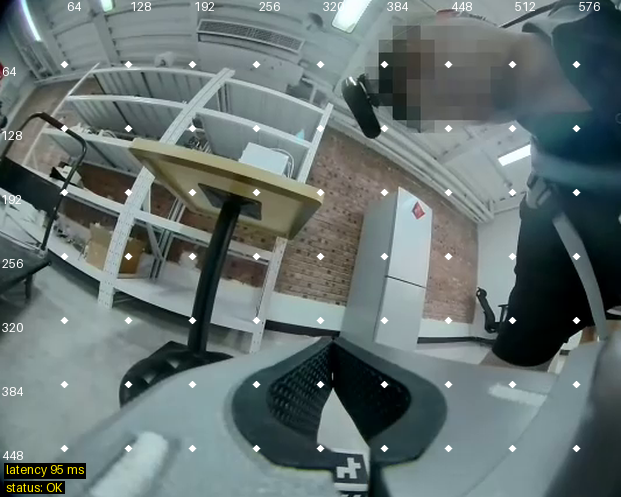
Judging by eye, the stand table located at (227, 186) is 0.51 m from the camera.
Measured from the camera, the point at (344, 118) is 1.86 m away.
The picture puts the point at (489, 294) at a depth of 2.39 m.
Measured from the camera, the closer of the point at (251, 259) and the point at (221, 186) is the point at (221, 186).
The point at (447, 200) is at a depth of 2.70 m.
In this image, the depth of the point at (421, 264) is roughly 1.42 m.
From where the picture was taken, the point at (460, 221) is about 2.75 m away.
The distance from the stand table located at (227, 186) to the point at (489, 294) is 4.34 m.
